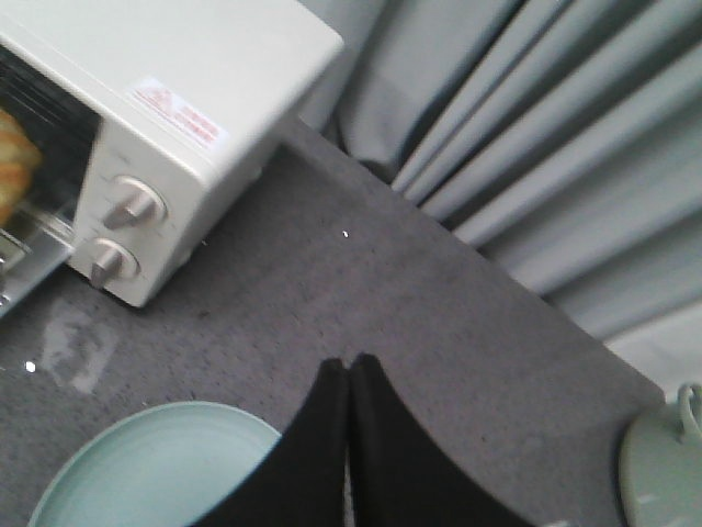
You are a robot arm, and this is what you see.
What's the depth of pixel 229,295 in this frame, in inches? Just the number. 19.4
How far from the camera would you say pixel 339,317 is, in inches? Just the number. 21.3
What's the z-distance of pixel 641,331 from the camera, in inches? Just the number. 28.0
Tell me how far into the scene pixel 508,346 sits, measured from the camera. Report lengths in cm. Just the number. 64.2
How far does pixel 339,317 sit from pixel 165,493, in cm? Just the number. 22.5
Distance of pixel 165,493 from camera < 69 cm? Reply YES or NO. YES
